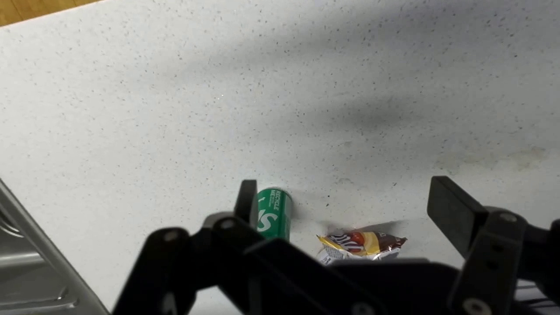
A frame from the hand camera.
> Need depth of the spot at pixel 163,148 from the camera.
45.1 centimeters
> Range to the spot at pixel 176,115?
42.4 centimeters
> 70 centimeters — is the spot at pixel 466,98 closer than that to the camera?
Yes
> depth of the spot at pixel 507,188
45.0 centimeters
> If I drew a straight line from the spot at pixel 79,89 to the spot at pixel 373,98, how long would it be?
37.5 centimeters
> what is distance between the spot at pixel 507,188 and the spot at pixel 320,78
31.2 centimeters
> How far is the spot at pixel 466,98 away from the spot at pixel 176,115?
36.6 centimeters
